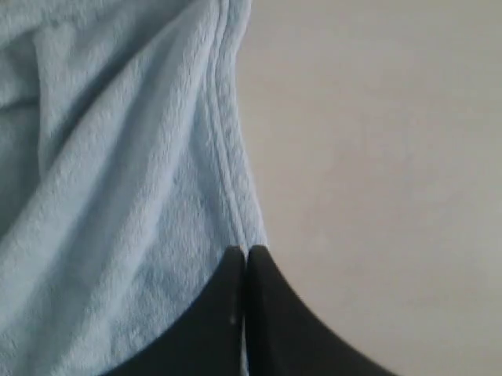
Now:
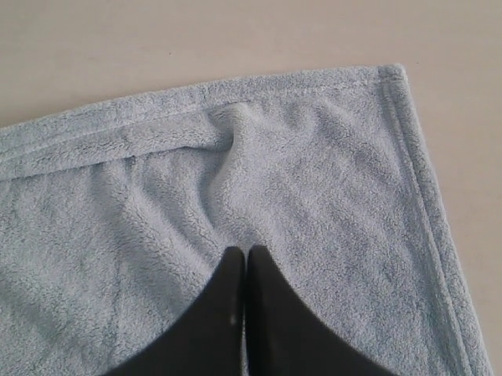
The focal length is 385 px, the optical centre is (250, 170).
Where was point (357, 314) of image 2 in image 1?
hidden
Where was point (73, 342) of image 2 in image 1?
out of view
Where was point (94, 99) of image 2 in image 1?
out of view
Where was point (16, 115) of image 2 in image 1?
out of view
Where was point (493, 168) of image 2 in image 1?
[402, 133]
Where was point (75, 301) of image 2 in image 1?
out of view
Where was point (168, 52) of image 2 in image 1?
out of view
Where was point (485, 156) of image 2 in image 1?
[396, 118]
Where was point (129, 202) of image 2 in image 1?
out of view
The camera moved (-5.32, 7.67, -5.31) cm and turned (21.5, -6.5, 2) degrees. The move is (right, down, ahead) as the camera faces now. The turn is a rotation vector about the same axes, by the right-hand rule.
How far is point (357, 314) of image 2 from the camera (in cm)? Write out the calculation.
Match in image 1: hidden, so can't triangulate
Depth ≈ 27.0 cm
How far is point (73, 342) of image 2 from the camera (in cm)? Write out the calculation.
Match in image 1: out of view, so can't triangulate
Depth ≈ 25.4 cm
